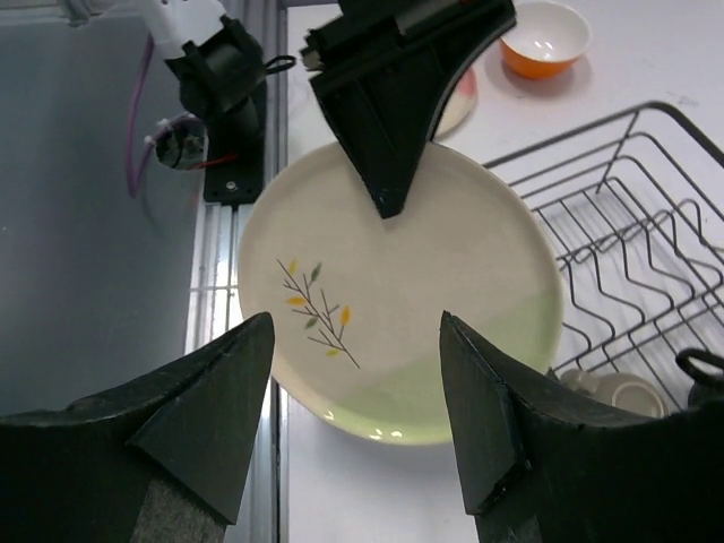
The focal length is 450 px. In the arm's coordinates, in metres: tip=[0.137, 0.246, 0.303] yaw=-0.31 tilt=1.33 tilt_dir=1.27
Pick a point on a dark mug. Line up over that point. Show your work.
Dark mug: pixel (707, 387)
Spot straight below the gripper: (372, 409)
Gap right in the picture ≈ 0.287 m
Gap up in the picture ≈ 0.031 m
Picture right, in the arm's axes = (cos(yaw), sin(yaw)) = (cos(-0.31), sin(-0.31)) = (0.952, -0.305)
Picture up, in the arm's axes = (-sin(yaw), cos(yaw)) = (0.305, 0.952)
Move = gap right × picture right + gap up × picture up = 0.287 × (0.952, -0.305) + 0.031 × (0.305, 0.952) = (0.283, -0.058) m
New position = tip + move = (0.137, 0.246) + (0.283, -0.058) = (0.420, 0.188) m
Length of the move = √(0.283² + (-0.058)²) = 0.289 m
Lined up to begin with (within 0.02 m)? 0.289 ≥ 0.02, so no
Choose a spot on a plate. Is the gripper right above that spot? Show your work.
Plate: pixel (355, 287)
Spot straight below the gripper: (372, 409)
Gap right in the picture ≈ -0.010 m
Gap up in the picture ≈ 0.068 m
Picture right, in the arm's axes = (cos(yaw), sin(yaw)) = (cos(-0.31), sin(-0.31)) = (0.952, -0.305)
Picture up, in the arm's axes = (-sin(yaw), cos(yaw)) = (0.305, 0.952)
Move = gap right × picture right + gap up × picture up = -0.010 × (0.952, -0.305) + 0.068 × (0.305, 0.952) = (0.011, 0.068) m
New position = tip + move = (0.137, 0.246) + (0.011, 0.068) = (0.148, 0.314) m
Length of the move = √(0.011² + 0.068²) = 0.069 m
Lined up (within 0.02 m)? 0.069 ≥ 0.02, so no
